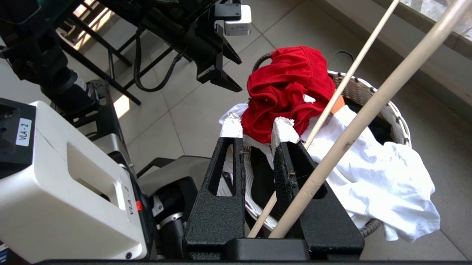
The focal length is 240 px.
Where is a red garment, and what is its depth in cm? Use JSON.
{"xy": [287, 88], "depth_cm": 45.5}
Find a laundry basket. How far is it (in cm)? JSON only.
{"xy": [398, 117], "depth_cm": 41.4}
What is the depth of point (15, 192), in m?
0.29
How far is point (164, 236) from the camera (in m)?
0.73
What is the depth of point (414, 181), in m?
0.36
